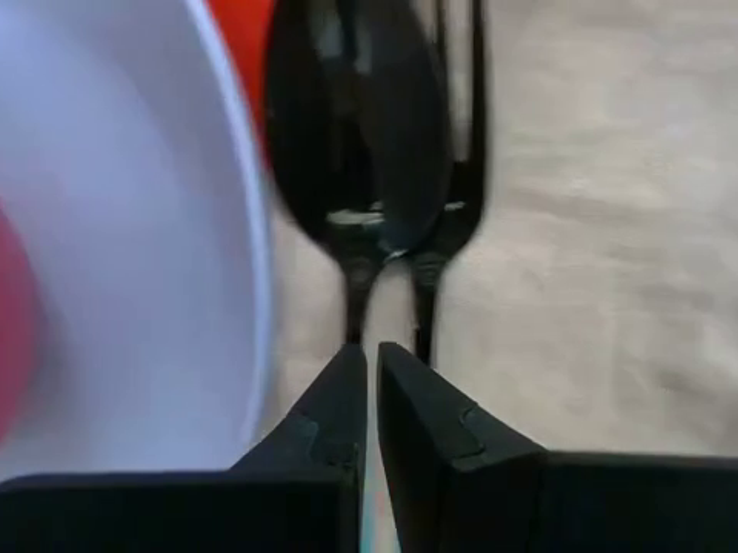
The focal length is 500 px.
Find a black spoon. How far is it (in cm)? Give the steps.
Position in the image: (357, 97)
Opposite edges: (274, 171), (448, 171)
Size in pixels = 448 − 274 = 174 px
Real size ≈ 4.3 cm
Depth = focal length × real size / size in pixels = 500 × 4.3 / 174 = 12.4 cm
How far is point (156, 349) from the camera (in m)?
0.148
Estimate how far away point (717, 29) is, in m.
0.093
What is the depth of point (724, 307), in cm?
10.1
